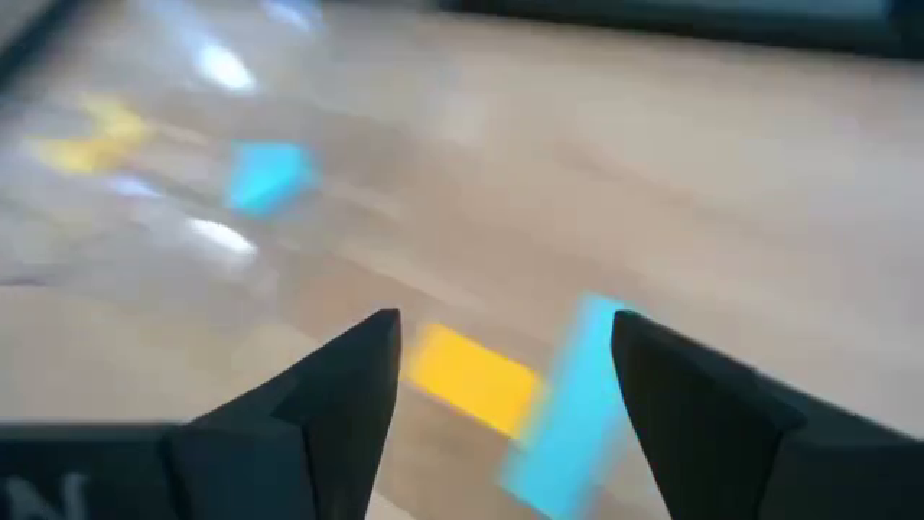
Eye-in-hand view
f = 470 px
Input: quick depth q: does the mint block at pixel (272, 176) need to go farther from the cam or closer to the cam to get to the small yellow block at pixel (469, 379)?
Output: closer
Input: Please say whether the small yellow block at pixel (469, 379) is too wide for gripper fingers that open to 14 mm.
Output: yep
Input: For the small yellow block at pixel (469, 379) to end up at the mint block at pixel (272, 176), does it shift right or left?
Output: left
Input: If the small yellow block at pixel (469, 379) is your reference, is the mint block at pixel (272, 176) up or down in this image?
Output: up
